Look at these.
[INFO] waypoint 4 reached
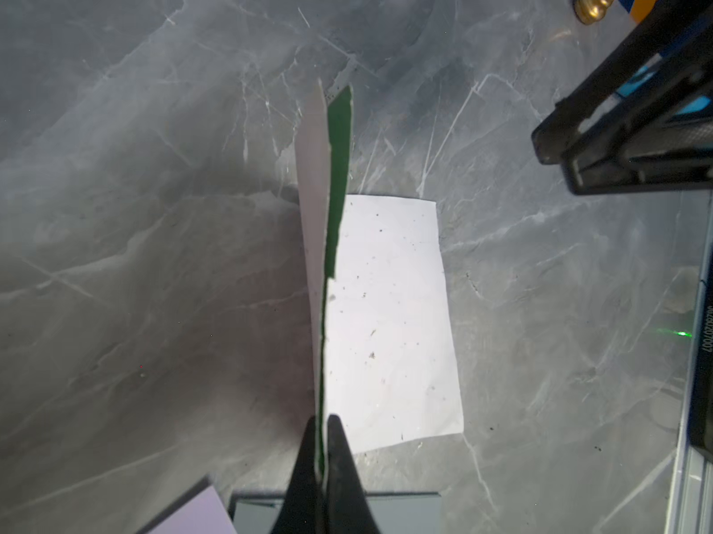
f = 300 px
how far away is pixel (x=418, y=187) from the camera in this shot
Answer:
Approx. 7.4 inches
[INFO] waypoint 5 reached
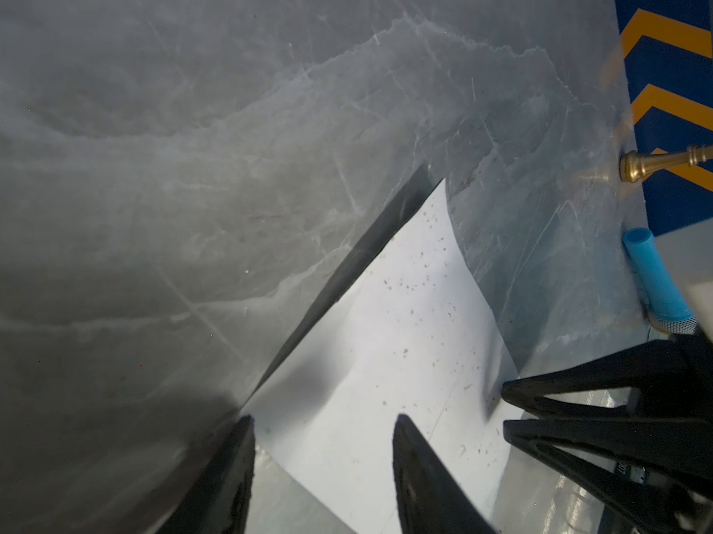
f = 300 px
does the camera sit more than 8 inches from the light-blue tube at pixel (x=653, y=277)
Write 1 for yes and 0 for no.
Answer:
1
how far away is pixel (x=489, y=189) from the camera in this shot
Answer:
Approx. 7.2 inches
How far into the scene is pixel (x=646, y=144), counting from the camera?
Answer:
Approx. 17.4 inches
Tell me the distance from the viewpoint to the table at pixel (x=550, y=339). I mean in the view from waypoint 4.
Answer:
Approx. 8.8 inches
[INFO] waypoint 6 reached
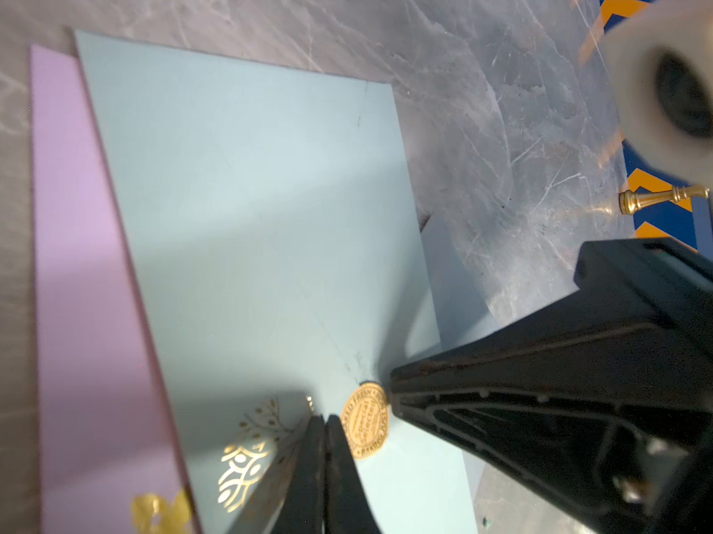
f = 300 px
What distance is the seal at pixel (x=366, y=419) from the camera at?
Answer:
Approx. 4.5 inches
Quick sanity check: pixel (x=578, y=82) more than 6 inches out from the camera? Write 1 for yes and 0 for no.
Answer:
1
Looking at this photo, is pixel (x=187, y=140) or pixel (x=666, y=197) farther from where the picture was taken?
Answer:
Pixel (x=666, y=197)
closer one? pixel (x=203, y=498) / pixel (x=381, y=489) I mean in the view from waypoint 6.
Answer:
Pixel (x=203, y=498)
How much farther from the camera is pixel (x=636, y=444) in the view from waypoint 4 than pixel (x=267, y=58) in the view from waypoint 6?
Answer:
6.2 inches
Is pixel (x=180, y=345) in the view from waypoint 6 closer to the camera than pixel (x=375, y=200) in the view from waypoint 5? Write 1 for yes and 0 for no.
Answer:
1
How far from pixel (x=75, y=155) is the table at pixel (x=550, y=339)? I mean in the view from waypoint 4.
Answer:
Approx. 11.3 inches
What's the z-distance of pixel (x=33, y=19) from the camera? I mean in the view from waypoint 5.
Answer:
Approx. 2.4 inches
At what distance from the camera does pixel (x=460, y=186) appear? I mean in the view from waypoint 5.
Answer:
Approx. 6.5 inches
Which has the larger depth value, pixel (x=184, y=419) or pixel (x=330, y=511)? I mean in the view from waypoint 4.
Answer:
Pixel (x=184, y=419)
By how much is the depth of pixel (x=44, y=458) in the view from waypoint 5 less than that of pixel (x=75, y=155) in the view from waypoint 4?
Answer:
1.9 inches
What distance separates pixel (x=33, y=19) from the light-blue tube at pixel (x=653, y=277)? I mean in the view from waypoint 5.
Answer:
Approx. 19.7 inches
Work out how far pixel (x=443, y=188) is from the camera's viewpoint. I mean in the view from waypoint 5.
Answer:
Approx. 6.1 inches
